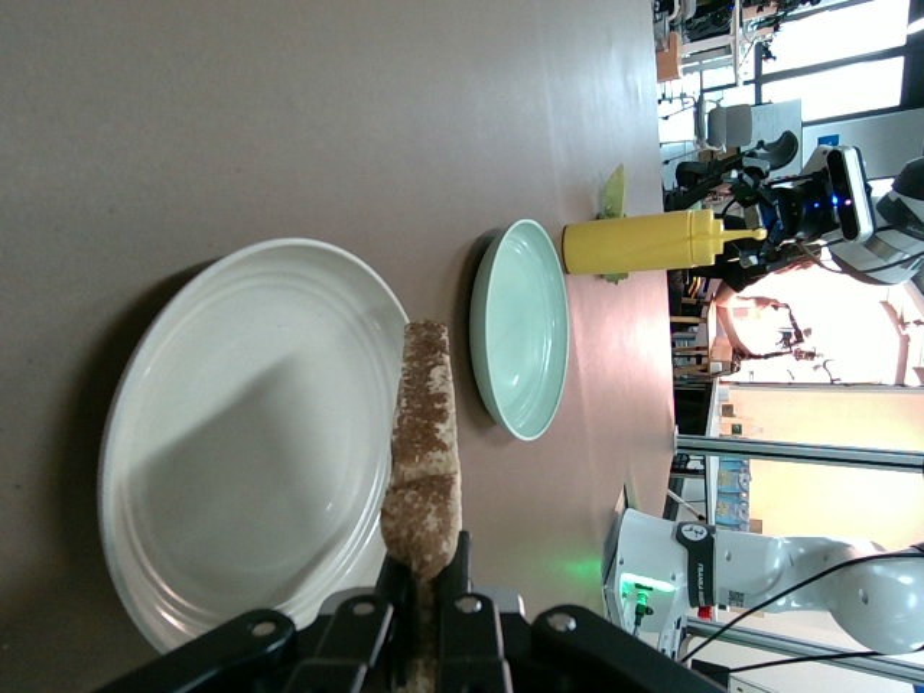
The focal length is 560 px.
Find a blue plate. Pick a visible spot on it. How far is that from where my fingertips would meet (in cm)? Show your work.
Where the fingertips would meet: at (431, 564), depth ≈ 16.4 cm
Blue plate: at (517, 331), depth ≈ 54.8 cm
Forward = object depth - fingertip depth = 54.8 - 16.4 = 38.4 cm
Right of the fingertips ≈ 6.0 cm
Down from the fingertips ≈ -8.3 cm
Total distance = √(forward² + right² + down²) = √(38.4² + 6.0² + (-8.3)²) = 39.7 cm
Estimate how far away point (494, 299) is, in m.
0.500
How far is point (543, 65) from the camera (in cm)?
63.2
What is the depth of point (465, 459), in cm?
46.3
